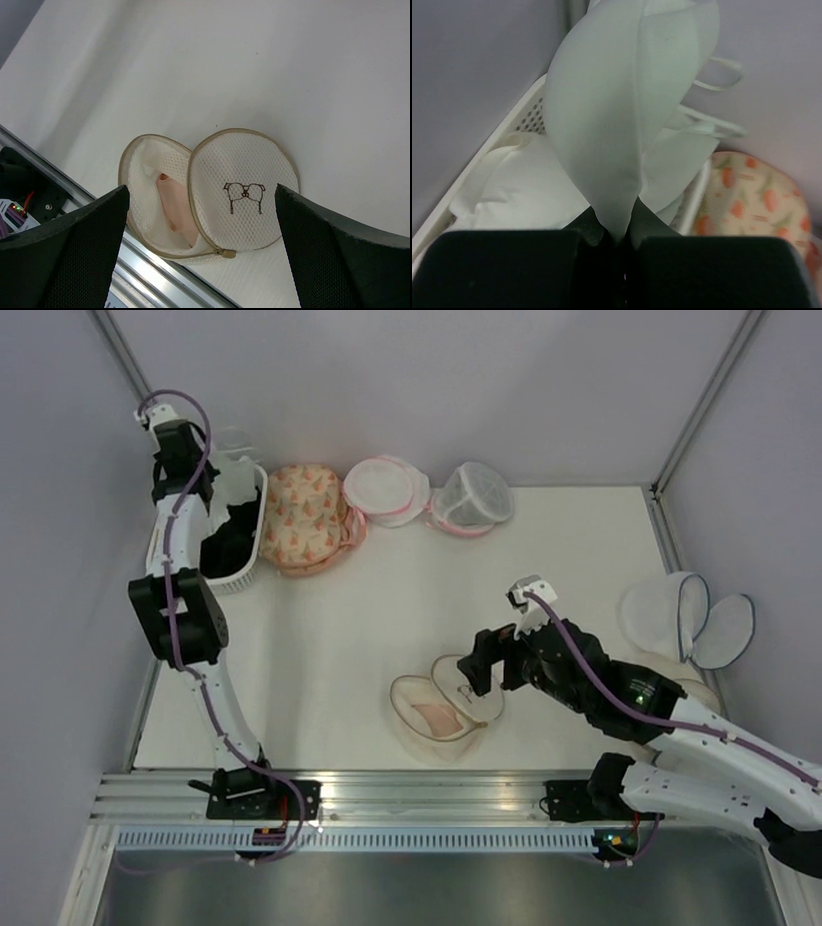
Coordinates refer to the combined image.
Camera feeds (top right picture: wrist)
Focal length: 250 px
Depth reading at the white garment located at (617, 116)?
a) 58 millimetres
b) 100 millimetres

b

I'd like to know the distance between the basket located at (489, 147) and the white garment located at (617, 116).
a) 103 millimetres
b) 208 millimetres

b

the depth at the basket located at (489, 147)?
a) 258 millimetres
b) 74 millimetres
c) 112 millimetres
d) 170 millimetres

a

Can you measure the point at (804, 22) to the point at (481, 75)?
a) 250 millimetres
b) 160 millimetres

a

Let me know the depth of the point at (804, 22).
a) 66 millimetres
b) 110 millimetres
c) 181 millimetres
d) 300 millimetres

c

Quick sanity check: the point at (492, 79) more than 130 millimetres out from the camera?
a) No
b) Yes

b

Depth to the point at (500, 156), please.
a) 250 millimetres
b) 149 millimetres

a

Find the distance between the point at (722, 188) and the camera.
a) 294 millimetres
b) 1155 millimetres
c) 148 millimetres
d) 583 millimetres

a

